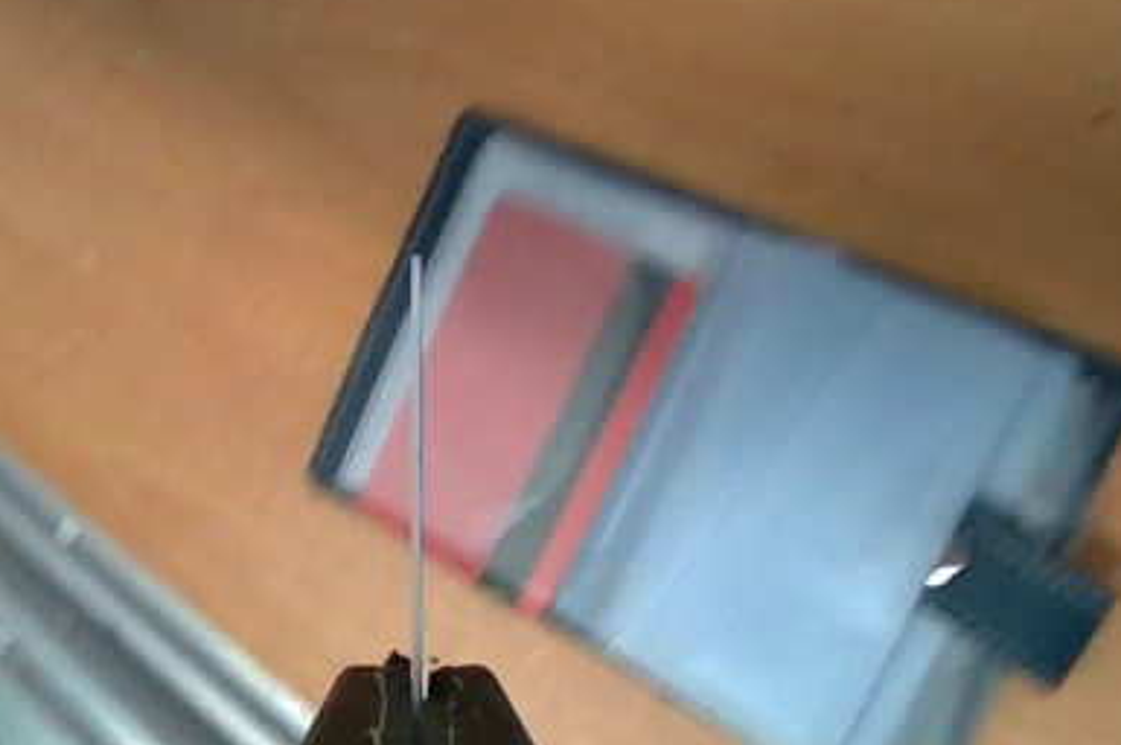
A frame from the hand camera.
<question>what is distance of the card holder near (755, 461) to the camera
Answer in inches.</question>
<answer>It's 9.2in away.</answer>
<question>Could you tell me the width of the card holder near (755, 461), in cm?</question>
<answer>Maybe 9.8cm.</answer>
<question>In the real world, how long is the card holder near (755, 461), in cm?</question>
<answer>It's about 16.6cm long.</answer>
